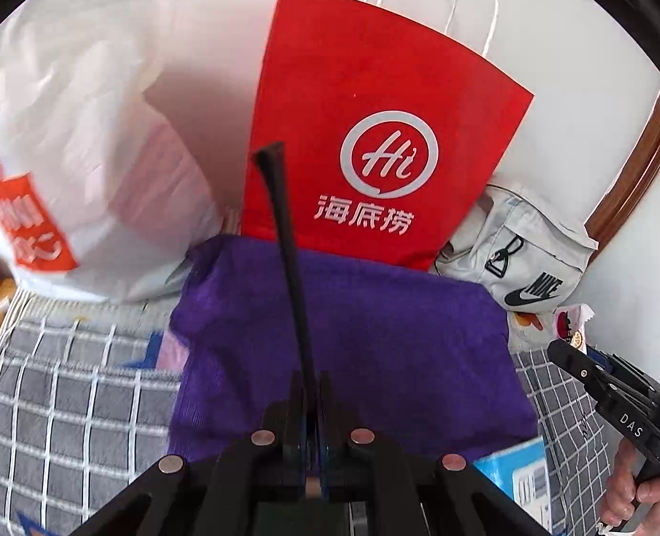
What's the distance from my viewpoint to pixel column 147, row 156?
15.1 centimeters
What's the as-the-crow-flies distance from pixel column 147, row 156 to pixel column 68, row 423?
21.5 centimeters
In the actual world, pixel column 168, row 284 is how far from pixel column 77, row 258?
9.1 centimeters
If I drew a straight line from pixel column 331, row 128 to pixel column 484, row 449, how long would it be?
30.2 centimeters
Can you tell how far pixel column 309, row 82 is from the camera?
17.8 centimeters
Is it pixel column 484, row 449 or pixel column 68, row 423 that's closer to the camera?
pixel column 68, row 423
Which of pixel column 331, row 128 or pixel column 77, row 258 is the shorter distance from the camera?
pixel column 77, row 258
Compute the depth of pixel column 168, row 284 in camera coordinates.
22.9 centimeters
